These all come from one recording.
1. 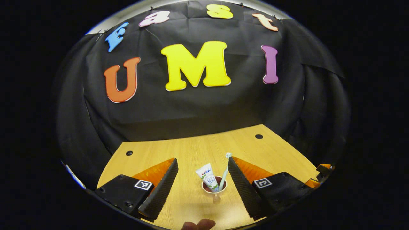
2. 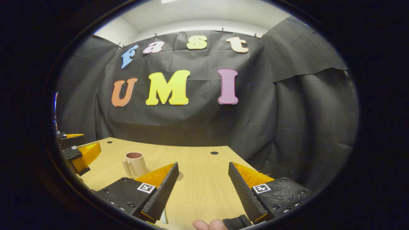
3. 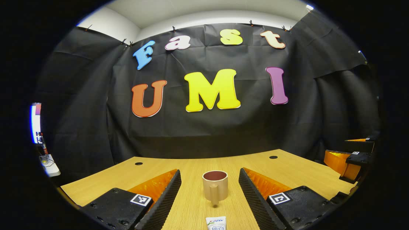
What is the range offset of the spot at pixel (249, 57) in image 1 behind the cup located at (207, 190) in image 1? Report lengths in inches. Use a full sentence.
Seen from the camera, the spot at pixel (249, 57) in image 1 lies further off than the cup located at (207, 190) in image 1 by about 8.9 inches.
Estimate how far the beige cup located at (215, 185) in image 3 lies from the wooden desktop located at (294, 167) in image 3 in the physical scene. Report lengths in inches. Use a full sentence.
The direct distance between the wooden desktop located at (294, 167) in image 3 and the beige cup located at (215, 185) in image 3 works out to 15.0 inches.
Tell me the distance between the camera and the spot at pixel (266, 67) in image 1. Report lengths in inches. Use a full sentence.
The camera's distance to the spot at pixel (266, 67) in image 1 comes out to 18.5 inches.
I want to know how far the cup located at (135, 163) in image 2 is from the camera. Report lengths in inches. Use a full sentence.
Seen from the camera, the cup located at (135, 163) in image 2 lies at a depth of 11.6 inches.
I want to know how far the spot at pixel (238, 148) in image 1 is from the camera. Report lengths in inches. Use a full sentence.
As far as I can tell, the spot at pixel (238, 148) in image 1 is 18.7 inches from the camera.
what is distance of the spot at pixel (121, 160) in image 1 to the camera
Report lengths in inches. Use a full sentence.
The camera sees the spot at pixel (121, 160) in image 1 at a depth of 15.0 inches.
